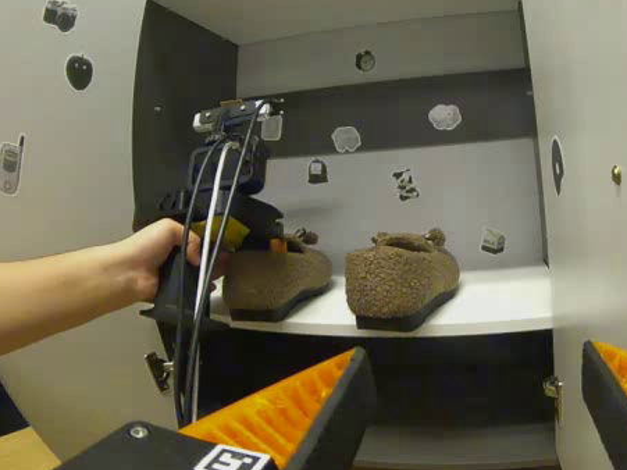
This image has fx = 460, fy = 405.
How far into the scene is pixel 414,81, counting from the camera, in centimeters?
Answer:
67.7 centimeters.
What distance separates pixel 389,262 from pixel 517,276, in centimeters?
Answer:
25.1 centimeters.
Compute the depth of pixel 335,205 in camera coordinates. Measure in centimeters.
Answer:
76.2 centimeters.
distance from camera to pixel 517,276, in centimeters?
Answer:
56.2 centimeters.
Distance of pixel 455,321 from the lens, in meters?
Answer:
0.418 meters.
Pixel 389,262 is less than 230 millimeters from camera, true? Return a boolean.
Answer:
False
